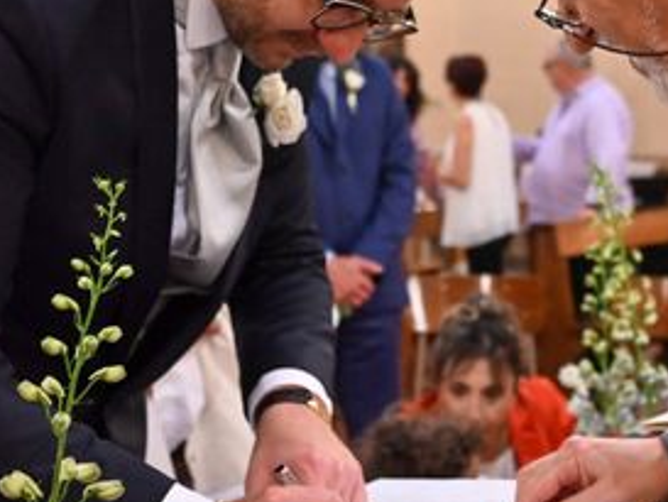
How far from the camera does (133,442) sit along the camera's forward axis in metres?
2.01

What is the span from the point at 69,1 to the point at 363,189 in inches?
127

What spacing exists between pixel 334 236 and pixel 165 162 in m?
3.12

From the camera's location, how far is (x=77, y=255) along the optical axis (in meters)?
1.70

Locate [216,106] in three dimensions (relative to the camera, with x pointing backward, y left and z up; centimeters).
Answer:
(-189, 13, 17)

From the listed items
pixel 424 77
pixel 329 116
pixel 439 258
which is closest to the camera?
pixel 329 116

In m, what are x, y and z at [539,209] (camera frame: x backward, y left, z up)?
(-7.73, -0.98, 0.20)

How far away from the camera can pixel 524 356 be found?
4.33m

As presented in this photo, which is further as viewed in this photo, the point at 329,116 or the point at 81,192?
the point at 329,116

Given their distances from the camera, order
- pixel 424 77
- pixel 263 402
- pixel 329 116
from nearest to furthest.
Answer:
pixel 263 402 < pixel 329 116 < pixel 424 77

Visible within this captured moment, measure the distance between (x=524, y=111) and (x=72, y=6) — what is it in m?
11.6

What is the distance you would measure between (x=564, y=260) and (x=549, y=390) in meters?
2.19

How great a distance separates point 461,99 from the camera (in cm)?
797

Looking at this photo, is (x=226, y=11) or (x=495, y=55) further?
(x=495, y=55)

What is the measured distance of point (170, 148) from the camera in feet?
5.72

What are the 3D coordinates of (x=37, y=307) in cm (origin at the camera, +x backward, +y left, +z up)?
(-177, 31, -6)

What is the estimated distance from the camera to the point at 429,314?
18.2 feet

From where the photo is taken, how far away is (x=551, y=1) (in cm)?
154

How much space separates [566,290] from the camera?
18.3 ft

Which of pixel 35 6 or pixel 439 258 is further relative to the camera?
pixel 439 258

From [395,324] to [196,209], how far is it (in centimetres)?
324

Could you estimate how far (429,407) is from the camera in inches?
165

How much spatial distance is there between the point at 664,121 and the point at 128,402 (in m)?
10.9
